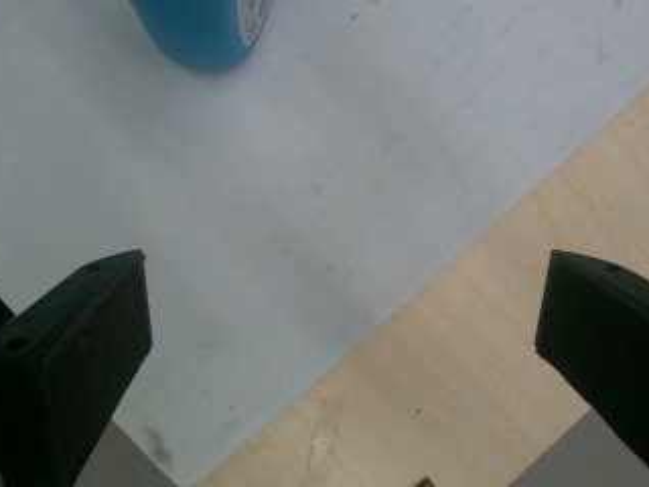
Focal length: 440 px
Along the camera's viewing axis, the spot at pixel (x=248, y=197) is 21.8 cm out.
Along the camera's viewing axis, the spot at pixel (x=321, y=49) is 21.6 cm out.
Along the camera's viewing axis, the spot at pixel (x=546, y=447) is 23.8 cm out.
